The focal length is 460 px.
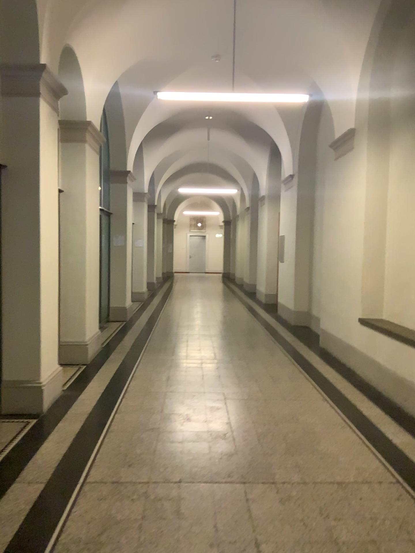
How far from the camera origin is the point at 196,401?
4.32 metres

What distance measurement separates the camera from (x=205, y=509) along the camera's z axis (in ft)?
8.51

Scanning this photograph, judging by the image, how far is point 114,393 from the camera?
4.53 m

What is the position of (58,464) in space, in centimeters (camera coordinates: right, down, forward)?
(-99, 130, 307)

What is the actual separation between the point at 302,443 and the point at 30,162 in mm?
3268

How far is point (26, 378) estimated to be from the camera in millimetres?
4152

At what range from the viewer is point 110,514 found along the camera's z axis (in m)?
2.53

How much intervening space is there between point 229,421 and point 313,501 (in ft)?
4.11

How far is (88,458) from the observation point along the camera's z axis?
10.4ft

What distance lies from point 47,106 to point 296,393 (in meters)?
3.61

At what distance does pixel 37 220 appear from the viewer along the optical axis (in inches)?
161

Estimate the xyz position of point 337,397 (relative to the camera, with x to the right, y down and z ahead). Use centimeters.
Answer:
(128, 125, 450)

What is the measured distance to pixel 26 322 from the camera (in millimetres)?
4121

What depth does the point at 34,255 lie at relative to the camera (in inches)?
161

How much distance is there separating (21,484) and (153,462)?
0.83 metres

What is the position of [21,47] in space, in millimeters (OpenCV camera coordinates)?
(-1592, -1919, 3951)

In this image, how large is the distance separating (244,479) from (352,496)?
66 cm
